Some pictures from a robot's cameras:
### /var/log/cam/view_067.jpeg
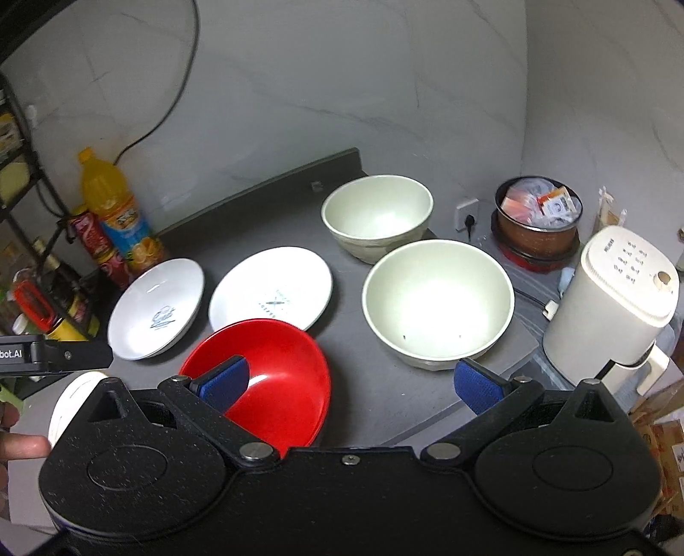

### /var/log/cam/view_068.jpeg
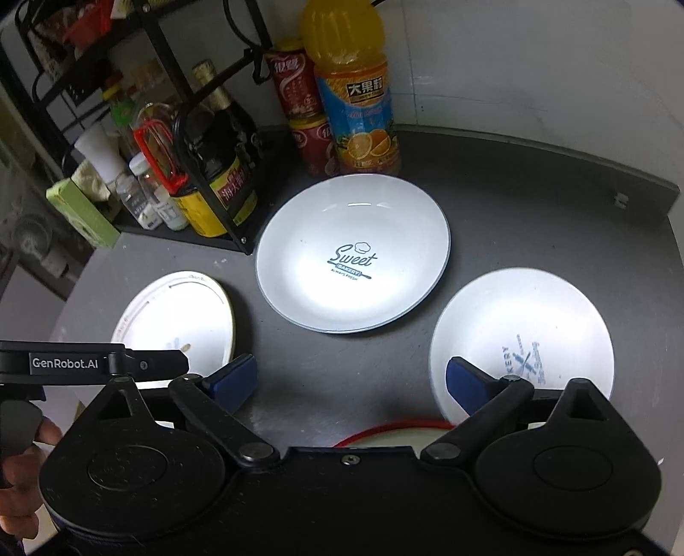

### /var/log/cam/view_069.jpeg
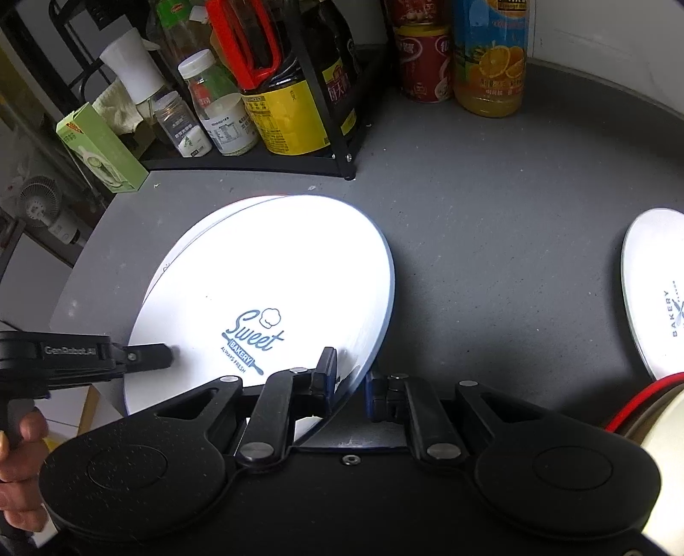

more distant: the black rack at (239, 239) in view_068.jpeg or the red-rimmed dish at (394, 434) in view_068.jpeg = black rack
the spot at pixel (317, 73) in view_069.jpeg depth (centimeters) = 18.6
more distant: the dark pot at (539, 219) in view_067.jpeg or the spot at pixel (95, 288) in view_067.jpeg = dark pot at (539, 219) in view_067.jpeg
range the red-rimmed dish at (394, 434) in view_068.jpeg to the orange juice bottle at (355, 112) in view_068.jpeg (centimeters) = 29.1
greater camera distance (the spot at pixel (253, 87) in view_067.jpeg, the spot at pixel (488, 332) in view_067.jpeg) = spot at pixel (253, 87) in view_067.jpeg
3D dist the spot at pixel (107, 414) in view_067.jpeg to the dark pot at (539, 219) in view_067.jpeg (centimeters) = 76.0
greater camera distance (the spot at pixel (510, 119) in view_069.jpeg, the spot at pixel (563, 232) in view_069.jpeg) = spot at pixel (510, 119) in view_069.jpeg
